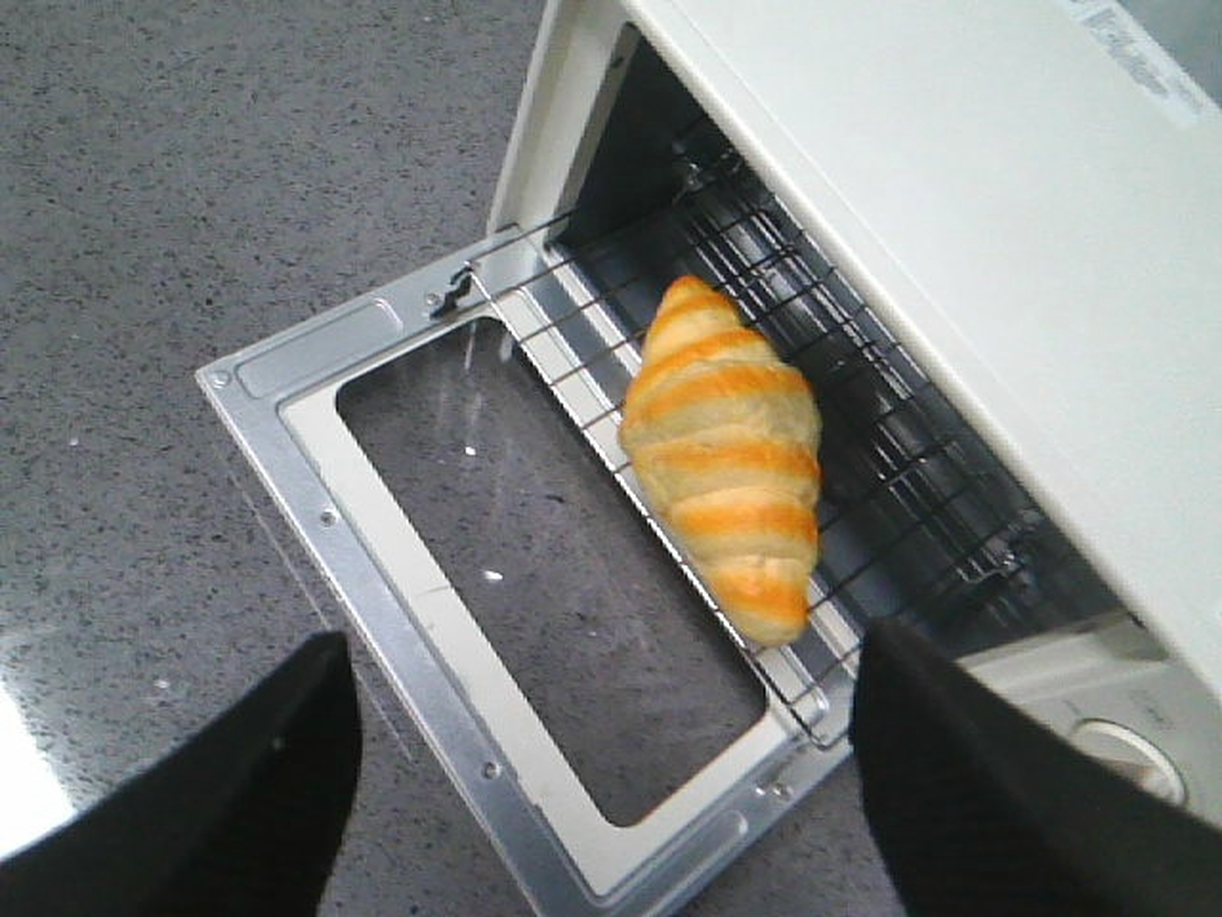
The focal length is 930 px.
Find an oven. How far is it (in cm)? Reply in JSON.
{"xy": [957, 201], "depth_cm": 31.6}
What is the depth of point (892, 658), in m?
0.101
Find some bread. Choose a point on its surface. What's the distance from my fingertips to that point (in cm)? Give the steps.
Where the fingertips would meet: pixel (623, 692), depth ≈ 11.7 cm
Bread: pixel (718, 430), depth ≈ 35.1 cm
Ahead = object depth − fingertip depth = 35.1 − 11.7 = 23.4 cm
Right of the fingertips ≈ 3.7 cm
Down from the fingertips ≈ -3.5 cm
Total distance = √(ahead² + right² + down²) = √(23.4² + 3.7² + (-3.5)²) = 23.9 cm
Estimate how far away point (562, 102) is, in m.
0.380
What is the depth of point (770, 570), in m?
0.350
